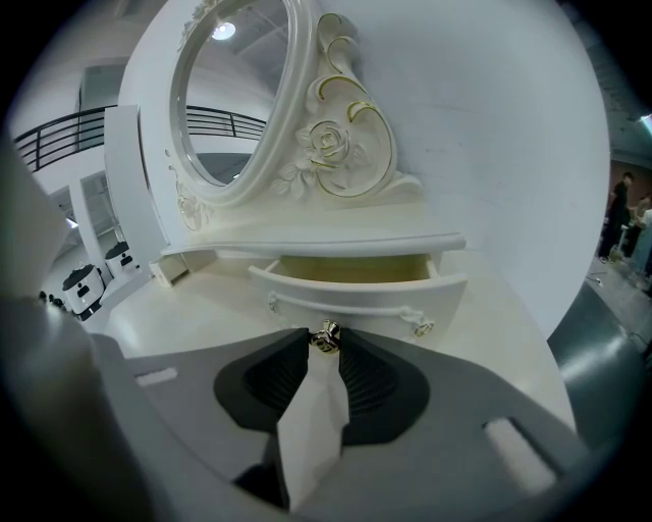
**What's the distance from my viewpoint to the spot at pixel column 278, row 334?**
8.8 cm

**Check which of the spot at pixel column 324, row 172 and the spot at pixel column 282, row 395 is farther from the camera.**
the spot at pixel column 324, row 172

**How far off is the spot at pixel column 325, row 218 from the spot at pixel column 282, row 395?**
21.5 cm

